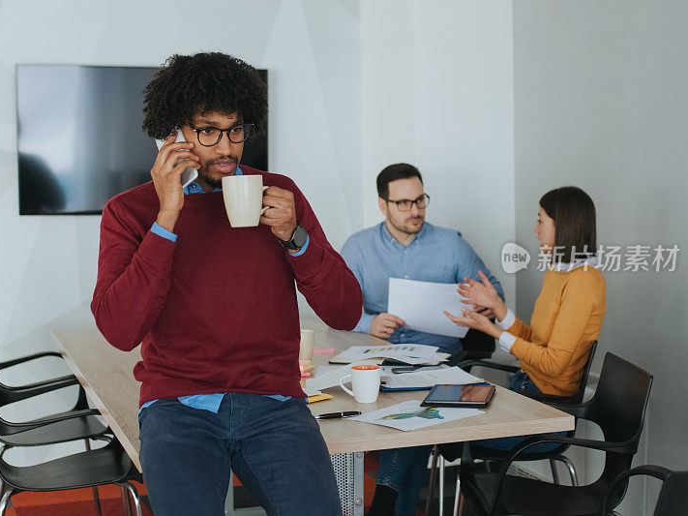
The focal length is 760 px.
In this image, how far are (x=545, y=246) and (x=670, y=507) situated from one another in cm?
133

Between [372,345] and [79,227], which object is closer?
[372,345]

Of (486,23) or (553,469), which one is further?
(486,23)

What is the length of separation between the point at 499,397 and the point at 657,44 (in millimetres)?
1498

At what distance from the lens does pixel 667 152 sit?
262cm

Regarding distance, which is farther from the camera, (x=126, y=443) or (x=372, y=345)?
(x=372, y=345)

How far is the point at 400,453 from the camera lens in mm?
2559

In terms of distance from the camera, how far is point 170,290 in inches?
61.3

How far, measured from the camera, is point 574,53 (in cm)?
308

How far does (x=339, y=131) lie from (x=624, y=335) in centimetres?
188

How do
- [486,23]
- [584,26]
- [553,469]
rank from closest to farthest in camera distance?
[553,469], [584,26], [486,23]

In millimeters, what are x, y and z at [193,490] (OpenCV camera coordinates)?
(-265, 407, 1324)

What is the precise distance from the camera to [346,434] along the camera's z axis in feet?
5.28

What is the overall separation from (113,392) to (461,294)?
4.28 feet

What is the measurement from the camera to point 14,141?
141 inches

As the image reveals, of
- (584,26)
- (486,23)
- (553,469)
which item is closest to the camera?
(553,469)

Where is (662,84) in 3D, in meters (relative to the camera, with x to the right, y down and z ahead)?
(1.10, -0.60, 2.63)

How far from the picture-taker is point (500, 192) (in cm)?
355

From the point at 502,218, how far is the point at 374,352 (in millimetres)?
1362

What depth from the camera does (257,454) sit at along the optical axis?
1.45 meters

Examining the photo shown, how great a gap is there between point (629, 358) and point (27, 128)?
9.30 ft

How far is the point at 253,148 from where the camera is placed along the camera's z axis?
12.7ft

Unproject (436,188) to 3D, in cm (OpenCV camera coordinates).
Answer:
(47, -36, 388)
